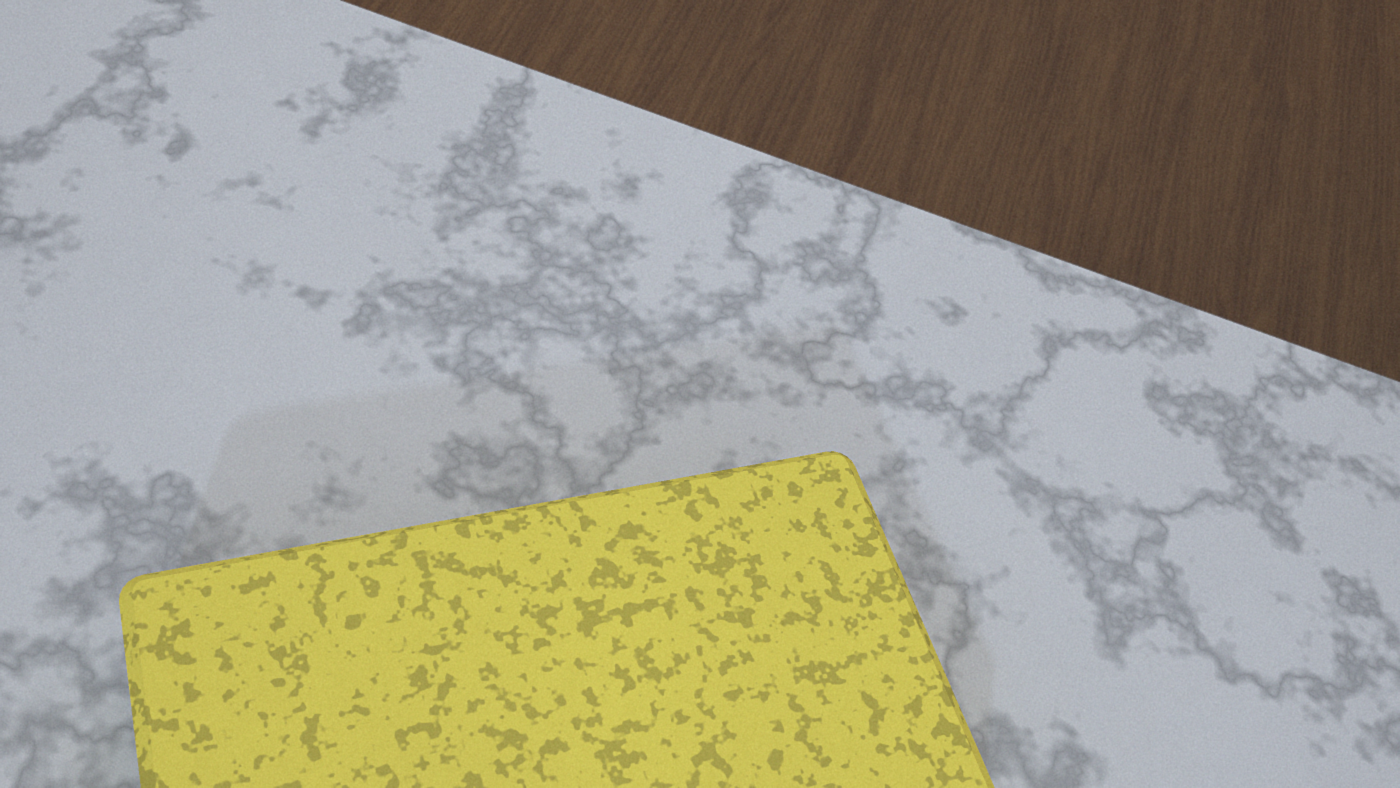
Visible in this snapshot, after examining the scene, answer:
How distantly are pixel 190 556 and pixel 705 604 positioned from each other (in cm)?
8.3

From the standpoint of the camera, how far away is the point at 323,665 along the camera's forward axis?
8.01 inches

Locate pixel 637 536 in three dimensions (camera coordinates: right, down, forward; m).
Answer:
(-0.009, 0.021, 0.224)

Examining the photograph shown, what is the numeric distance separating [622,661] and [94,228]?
134 millimetres

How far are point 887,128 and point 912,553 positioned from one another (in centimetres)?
122.4

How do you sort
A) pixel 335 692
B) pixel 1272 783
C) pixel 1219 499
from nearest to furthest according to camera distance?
pixel 335 692 < pixel 1272 783 < pixel 1219 499

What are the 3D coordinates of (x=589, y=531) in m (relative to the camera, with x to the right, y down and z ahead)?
(-0.016, 0.020, 0.223)

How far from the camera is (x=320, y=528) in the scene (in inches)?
9.62

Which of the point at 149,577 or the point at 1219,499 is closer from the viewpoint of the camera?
the point at 149,577

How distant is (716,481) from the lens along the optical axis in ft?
0.761

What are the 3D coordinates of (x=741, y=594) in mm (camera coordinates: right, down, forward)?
(6, 29, 221)

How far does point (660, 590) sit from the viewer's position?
0.719ft

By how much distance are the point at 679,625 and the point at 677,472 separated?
0.165 ft

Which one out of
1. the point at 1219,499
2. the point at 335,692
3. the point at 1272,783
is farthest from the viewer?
the point at 1219,499

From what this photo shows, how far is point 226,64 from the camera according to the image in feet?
0.990

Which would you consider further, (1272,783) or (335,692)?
(1272,783)

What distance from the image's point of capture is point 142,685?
19.8cm

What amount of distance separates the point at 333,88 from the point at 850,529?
14.6cm

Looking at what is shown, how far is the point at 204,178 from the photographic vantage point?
0.930ft

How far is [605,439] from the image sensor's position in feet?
0.867

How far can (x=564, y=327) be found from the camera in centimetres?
27.7

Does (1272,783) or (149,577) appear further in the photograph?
(1272,783)

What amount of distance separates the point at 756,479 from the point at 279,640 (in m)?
0.075
